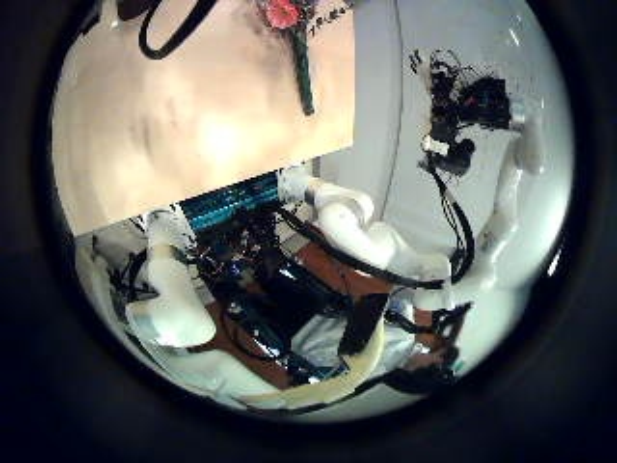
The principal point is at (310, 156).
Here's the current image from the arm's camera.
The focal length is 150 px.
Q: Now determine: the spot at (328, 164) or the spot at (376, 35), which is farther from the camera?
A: The spot at (328, 164).
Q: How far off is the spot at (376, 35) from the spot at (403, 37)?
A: About 22.2 centimetres.
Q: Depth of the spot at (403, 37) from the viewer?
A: About 74.6 centimetres.
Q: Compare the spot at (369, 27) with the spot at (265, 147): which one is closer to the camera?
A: The spot at (265, 147).
